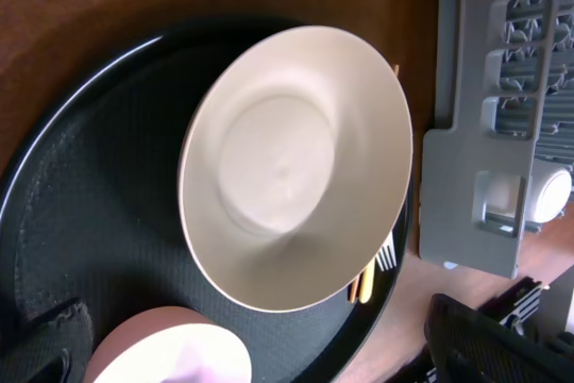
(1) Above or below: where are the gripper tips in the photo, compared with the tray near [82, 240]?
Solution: below
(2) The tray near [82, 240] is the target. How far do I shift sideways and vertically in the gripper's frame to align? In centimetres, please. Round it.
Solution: 12 left, then 5 down
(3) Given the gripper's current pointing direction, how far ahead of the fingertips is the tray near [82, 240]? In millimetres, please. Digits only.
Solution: 116
